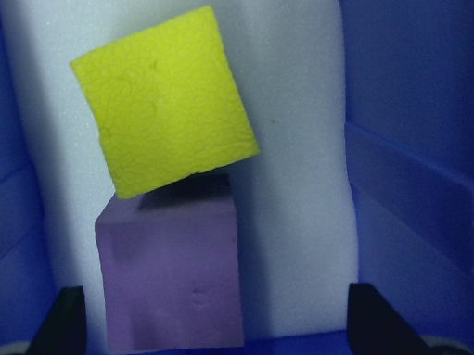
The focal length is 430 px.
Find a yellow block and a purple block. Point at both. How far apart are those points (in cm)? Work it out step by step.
Yellow block: at (163, 113), depth: about 16.2 cm
Purple block: at (170, 275), depth: about 17.6 cm
Gap across the image: about 6.6 cm
Depth gap = 17.6 - 16.2 = 1.4 cm
Total distance = sqrt(gap across the image^2 + depth gap^2) = sqrt(6.6^2 + 1.4^2) = 6.7 cm
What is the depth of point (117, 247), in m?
0.175
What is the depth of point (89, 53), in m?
0.160
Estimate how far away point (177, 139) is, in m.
0.163
